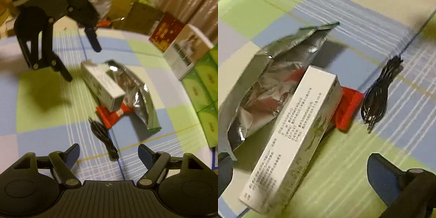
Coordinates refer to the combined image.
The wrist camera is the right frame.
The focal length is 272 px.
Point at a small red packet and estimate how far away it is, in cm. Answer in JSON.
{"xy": [348, 108], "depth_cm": 25.5}
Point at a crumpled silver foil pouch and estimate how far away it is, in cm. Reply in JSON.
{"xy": [265, 82], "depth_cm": 25.3}
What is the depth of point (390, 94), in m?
0.27
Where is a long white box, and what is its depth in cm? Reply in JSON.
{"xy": [294, 137], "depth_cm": 20.5}
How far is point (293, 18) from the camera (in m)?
0.37
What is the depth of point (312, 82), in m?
0.22
